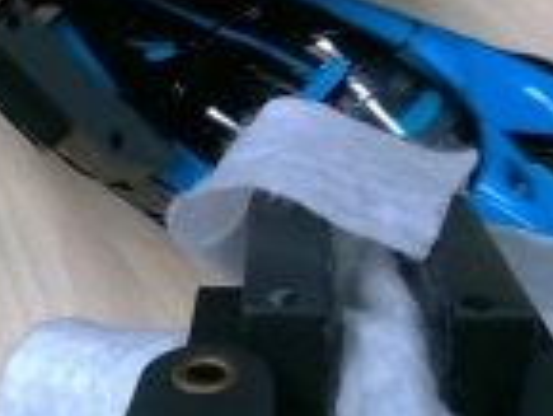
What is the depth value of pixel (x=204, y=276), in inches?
7.0 inches.

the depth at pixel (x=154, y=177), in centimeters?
16.1 centimeters.

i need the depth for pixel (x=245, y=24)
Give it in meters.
0.180 meters.

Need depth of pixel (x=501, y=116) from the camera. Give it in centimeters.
16.0 centimeters.

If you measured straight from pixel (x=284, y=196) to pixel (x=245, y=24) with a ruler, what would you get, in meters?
0.090 meters.

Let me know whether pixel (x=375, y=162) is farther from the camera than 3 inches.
Yes.

